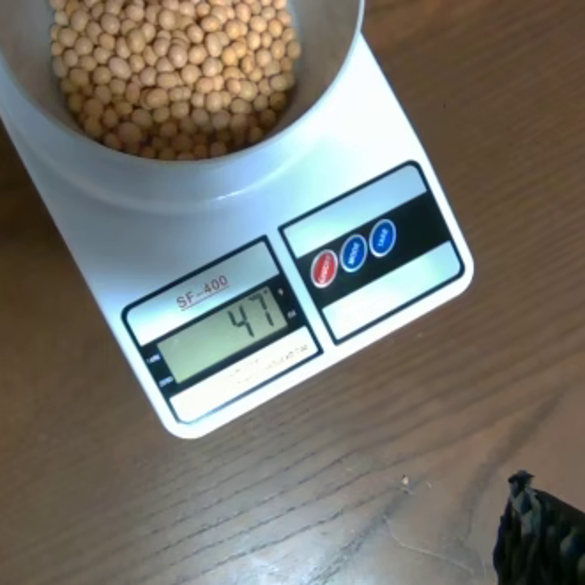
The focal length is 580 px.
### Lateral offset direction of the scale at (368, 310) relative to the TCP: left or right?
right

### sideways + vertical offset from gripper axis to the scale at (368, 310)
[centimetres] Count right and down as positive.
(6.0, 3.2)

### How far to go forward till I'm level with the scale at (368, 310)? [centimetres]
15.1

